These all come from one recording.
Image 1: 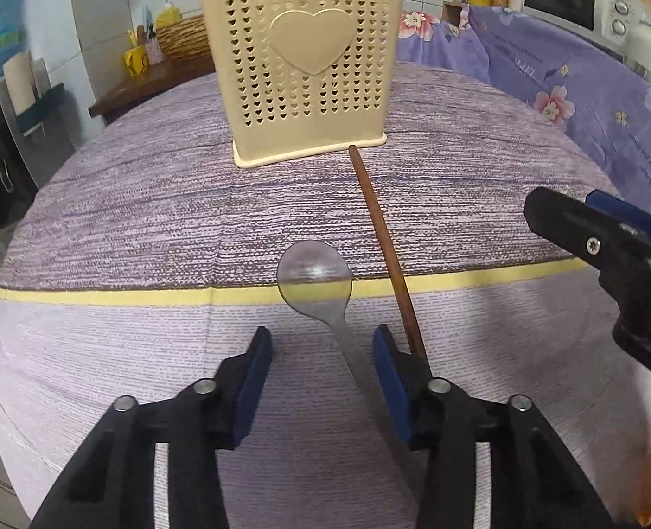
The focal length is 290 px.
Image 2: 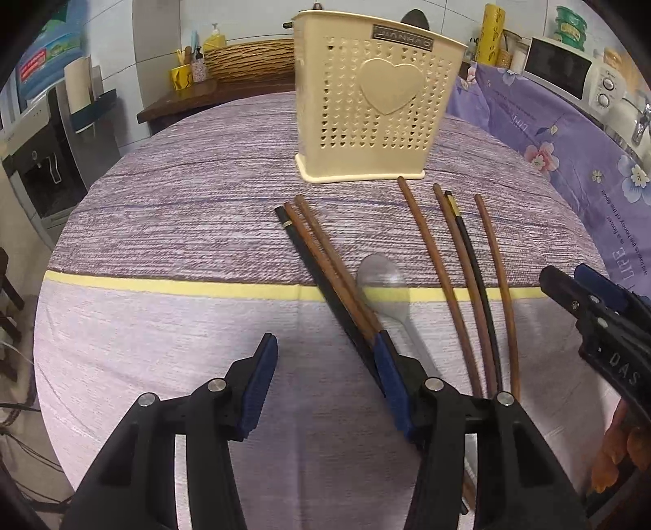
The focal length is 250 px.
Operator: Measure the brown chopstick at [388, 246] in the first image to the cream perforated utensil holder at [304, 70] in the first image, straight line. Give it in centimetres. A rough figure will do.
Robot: 13
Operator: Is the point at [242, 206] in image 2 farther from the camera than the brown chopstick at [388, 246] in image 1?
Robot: yes
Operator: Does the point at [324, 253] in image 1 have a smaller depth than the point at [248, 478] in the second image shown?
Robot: no
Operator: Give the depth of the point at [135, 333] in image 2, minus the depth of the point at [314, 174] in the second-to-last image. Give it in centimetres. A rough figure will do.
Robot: -8
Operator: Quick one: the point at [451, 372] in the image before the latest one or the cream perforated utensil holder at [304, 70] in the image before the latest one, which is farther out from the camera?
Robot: cream perforated utensil holder at [304, 70] in the image before the latest one
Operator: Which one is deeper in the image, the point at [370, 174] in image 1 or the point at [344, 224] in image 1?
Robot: point at [370, 174] in image 1
